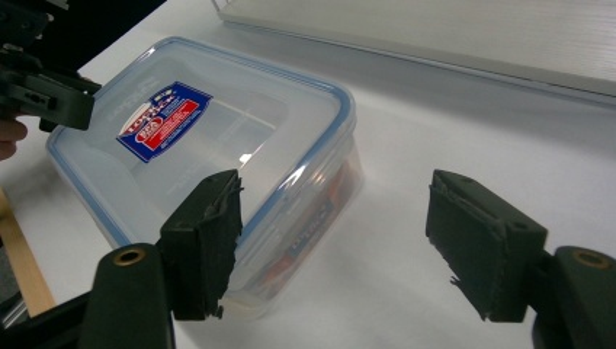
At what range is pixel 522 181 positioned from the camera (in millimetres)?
170

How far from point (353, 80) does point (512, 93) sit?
0.11 metres

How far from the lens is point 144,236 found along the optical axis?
0.14 meters

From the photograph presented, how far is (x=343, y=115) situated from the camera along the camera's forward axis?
0.14 metres

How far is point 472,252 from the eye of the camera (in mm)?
78

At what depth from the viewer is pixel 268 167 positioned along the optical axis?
140 mm

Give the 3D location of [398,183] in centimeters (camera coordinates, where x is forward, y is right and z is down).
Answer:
(19.3, 5.6, 0.6)

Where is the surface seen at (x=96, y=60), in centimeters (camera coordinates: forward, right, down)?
(43.4, -29.2, -15.7)

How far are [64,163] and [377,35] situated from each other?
24.0cm

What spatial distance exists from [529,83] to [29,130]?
0.51 metres

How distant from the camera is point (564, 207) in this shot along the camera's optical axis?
157 millimetres

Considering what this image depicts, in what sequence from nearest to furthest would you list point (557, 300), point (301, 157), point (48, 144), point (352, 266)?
1. point (557, 300)
2. point (301, 157)
3. point (352, 266)
4. point (48, 144)

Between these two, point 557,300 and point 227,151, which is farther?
point 227,151

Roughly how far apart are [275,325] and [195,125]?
115 mm

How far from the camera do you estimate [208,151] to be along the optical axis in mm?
156

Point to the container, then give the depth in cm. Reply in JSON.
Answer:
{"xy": [218, 131], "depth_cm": 16.1}

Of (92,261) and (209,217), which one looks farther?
(92,261)

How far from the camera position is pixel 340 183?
0.17 metres
